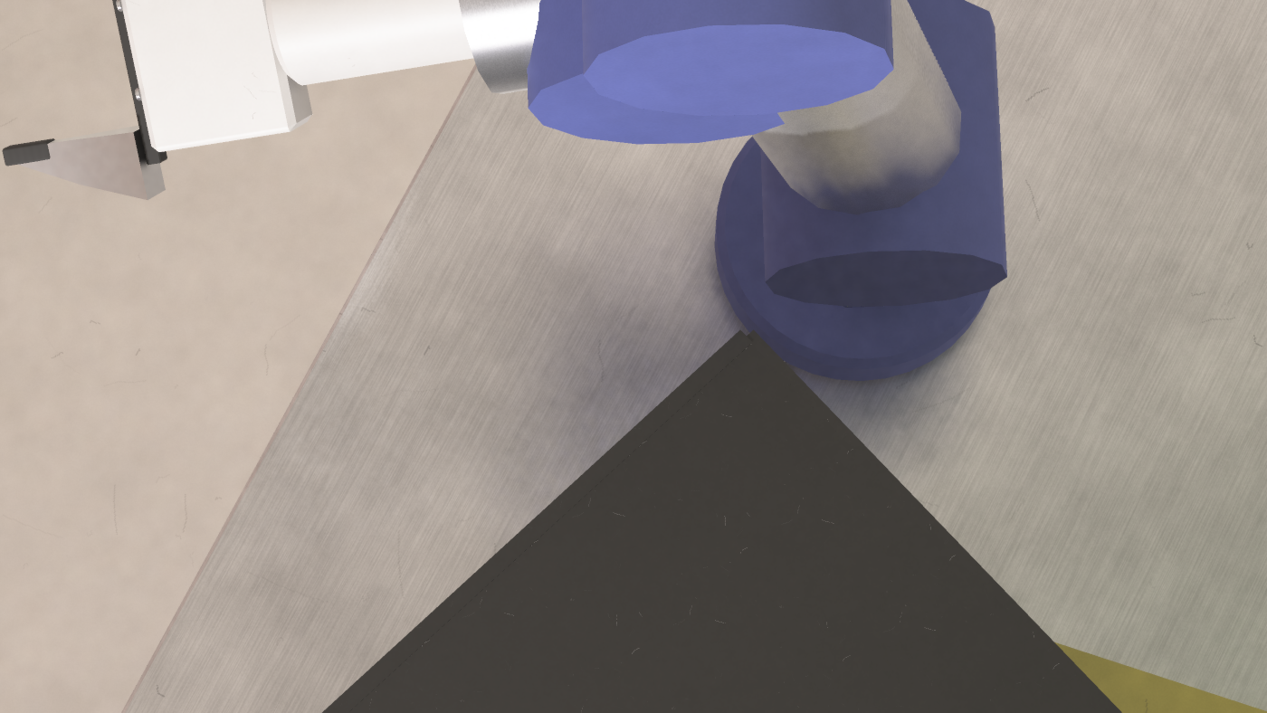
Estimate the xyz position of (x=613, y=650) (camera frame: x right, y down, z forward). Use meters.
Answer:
(-0.007, 0.102, 1.108)

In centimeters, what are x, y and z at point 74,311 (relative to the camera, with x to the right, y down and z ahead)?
(-37.5, -3.0, 213.4)

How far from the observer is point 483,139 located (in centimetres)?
152.6

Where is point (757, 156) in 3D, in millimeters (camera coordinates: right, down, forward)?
(58, -94, 1488)

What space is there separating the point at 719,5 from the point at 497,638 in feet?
0.805

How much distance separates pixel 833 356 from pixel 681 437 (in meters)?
0.354

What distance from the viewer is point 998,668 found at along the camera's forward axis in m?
1.107

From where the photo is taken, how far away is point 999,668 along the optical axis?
110.7 centimetres

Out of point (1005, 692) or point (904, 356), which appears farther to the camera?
point (904, 356)

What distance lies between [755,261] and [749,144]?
57 millimetres

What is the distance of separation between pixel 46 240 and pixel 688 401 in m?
1.103

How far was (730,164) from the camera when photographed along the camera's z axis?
1523mm

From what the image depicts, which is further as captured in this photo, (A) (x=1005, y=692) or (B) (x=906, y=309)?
(B) (x=906, y=309)

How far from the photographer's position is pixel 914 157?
126.1 centimetres

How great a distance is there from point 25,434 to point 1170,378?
2.958 feet

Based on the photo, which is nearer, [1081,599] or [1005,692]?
[1005,692]

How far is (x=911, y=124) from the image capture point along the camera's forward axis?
1.230 meters

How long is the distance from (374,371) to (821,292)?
24.6 centimetres

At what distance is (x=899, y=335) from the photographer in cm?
147.0

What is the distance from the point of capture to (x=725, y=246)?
147.9cm

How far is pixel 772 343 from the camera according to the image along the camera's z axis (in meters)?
1.481
